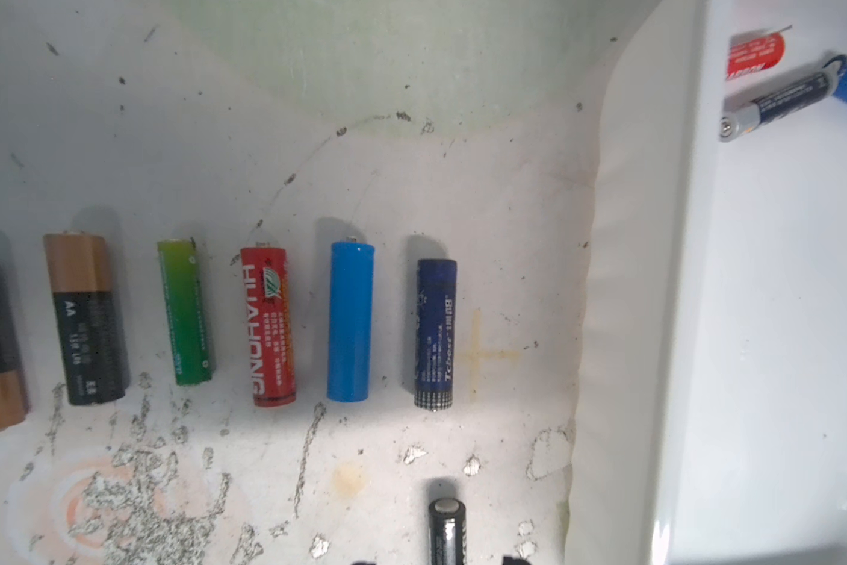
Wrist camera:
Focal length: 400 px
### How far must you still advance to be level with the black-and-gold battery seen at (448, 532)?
About 1.4 in.

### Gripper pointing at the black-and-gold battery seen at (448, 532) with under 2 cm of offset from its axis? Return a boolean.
False

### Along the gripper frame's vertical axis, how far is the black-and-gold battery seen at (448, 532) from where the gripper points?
Down: 1.4 in.

